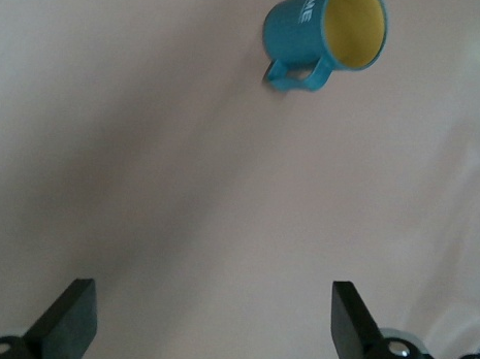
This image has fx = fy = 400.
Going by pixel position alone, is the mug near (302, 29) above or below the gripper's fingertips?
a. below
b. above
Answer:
b
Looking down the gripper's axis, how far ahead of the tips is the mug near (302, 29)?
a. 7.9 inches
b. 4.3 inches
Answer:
a
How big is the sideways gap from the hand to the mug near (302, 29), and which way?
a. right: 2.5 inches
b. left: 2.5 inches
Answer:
a
